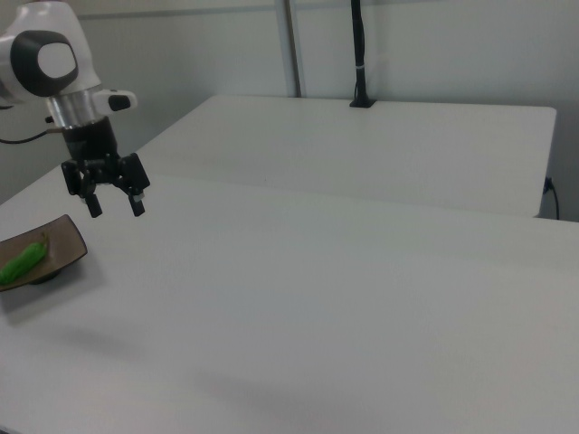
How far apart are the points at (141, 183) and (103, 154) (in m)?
0.07
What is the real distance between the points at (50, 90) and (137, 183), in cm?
19.4
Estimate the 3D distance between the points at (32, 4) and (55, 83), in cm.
12.6
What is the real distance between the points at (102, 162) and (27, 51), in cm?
21.8
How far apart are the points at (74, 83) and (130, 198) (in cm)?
19.8
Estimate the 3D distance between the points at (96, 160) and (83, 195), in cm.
8.0
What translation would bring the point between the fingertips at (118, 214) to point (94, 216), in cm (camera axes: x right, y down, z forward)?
-4.4, 0.3, 0.9
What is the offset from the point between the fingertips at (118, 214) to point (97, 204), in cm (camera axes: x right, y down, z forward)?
-4.1, -1.7, 1.5
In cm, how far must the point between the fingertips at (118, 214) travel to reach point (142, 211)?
5.5
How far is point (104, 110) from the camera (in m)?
0.85
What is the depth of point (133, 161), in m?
0.88
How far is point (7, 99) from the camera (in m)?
0.75
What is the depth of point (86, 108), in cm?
83.6
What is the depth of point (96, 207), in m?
0.96
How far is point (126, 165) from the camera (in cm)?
87.4
